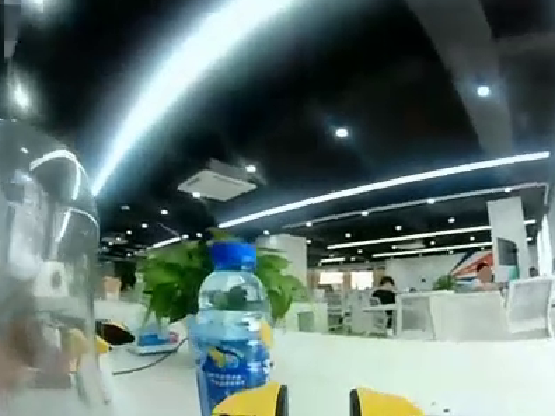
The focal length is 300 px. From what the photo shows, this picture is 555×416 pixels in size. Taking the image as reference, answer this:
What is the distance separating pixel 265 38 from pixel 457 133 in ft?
7.671

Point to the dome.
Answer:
(11, 308)

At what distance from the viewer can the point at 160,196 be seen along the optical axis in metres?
4.903

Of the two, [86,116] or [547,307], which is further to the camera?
[86,116]

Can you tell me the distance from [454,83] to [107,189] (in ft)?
17.018

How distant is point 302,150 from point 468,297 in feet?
9.302

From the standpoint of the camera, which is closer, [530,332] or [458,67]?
[530,332]

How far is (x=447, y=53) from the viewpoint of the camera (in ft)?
6.516

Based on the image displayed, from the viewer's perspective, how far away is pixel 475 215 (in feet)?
15.527

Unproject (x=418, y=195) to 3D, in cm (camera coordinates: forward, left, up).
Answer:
(444.9, -226.2, 24.9)

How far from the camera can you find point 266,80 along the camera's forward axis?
2.662 meters

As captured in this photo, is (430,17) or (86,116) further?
(86,116)

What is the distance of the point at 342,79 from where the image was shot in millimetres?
2545

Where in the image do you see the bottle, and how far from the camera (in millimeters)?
(233, 328), 218 millimeters

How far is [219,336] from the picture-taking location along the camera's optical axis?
0.704ft

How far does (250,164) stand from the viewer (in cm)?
402.8

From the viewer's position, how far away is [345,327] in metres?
4.561

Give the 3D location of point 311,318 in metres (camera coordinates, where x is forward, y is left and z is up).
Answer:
(4.498, -0.524, -1.764)

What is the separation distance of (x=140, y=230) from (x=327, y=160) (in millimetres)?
4246
